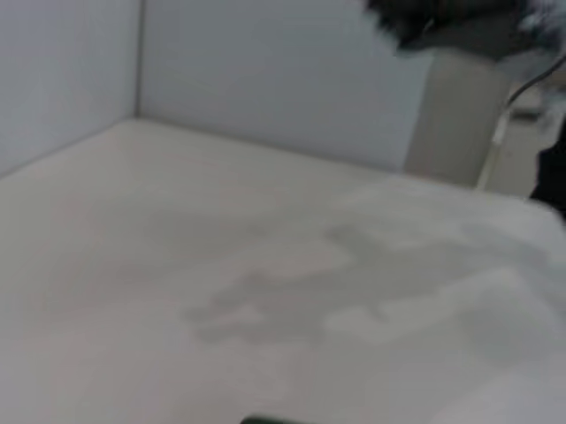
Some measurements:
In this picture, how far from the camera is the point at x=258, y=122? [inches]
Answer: Looks like 29.8 inches.
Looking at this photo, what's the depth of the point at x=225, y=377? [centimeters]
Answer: I'd estimate 32.6 centimeters.
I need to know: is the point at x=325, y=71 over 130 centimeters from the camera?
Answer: No.
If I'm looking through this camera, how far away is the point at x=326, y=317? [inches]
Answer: Somewhere near 15.7 inches.
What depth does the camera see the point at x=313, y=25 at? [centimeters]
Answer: Estimated at 69.2 centimeters.
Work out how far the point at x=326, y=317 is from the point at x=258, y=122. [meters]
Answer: It comes to 0.417 meters.
